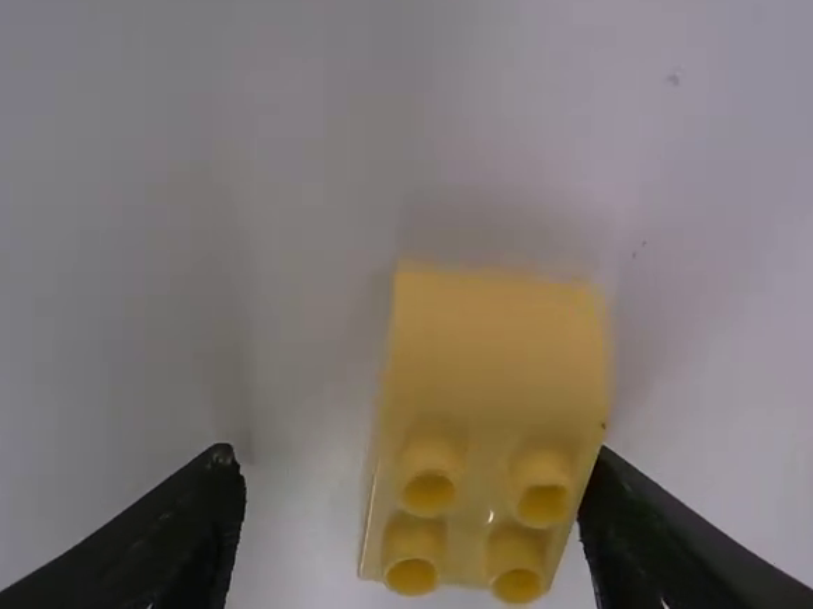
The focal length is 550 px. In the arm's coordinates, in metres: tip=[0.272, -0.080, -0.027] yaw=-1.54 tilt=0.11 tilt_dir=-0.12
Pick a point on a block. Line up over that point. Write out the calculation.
Block: at (493, 406)
Where the gripper would land: (406, 476)
Gap right in the picture ≈ 0.011 m
Gap up in the picture ≈ 0.026 m
Picture right, in the arm's axes = (cos(yaw), sin(yaw)) = (cos(-1.54), sin(-1.54)) = (0.031, -1.000)
Picture up, in the arm's axes = (-sin(yaw), cos(yaw)) = (1.000, 0.031)
Move = gap right × picture right + gap up × picture up = 0.011 × (0.031, -1.000) + 0.026 × (1.000, 0.031) = (0.026, -0.010) m
New position = tip + move = (0.272, -0.080) + (0.026, -0.010) = (0.298, -0.090) m
Distance to move = √(0.026² + (-0.010)²) = 0.028 m
Lined up before the move (within 0.02 m)? 0.028 ≥ 0.02, so no
